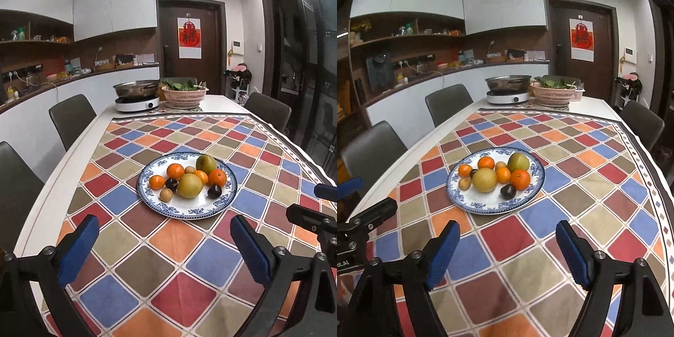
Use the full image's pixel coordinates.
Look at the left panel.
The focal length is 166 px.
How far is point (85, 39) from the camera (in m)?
1.325
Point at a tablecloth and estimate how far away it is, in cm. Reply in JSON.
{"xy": [166, 269], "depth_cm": 21.4}
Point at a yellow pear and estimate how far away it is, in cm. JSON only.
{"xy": [189, 185], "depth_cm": 30.3}
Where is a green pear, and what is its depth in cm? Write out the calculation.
Location: (205, 162)
Edge pixels: (196, 159), (215, 168)
Apparent size = sqrt((215 - 196)**2 + (168 - 159)**2) = 21 px
True size ~ 4.7 cm
Depth = focal length * true size / apparent size = 166 * 4.7 / 21 = 37.2 cm
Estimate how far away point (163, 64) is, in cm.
196.2
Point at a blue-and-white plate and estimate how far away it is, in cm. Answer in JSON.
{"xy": [220, 202], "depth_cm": 30.2}
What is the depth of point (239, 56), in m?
1.793
